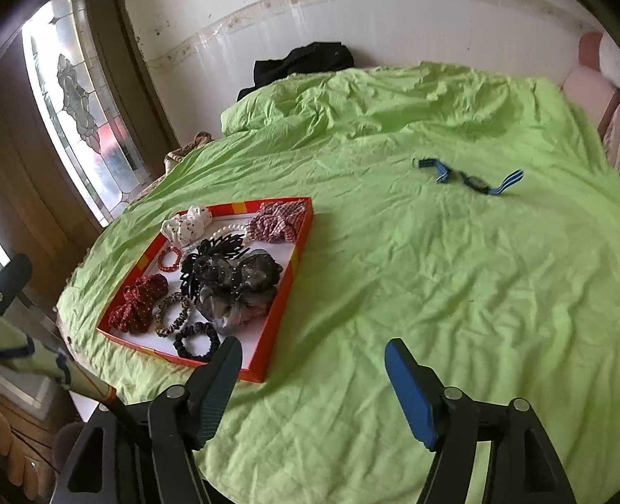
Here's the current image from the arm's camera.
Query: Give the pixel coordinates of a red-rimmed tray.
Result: (291, 270)
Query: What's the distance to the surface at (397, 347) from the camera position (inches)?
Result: 3.9 inches
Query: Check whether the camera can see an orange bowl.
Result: No
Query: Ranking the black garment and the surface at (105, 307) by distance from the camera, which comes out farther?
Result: The black garment
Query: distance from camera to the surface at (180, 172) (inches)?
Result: 25.9 inches
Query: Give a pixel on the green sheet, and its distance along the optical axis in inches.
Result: (442, 299), 8.9 inches
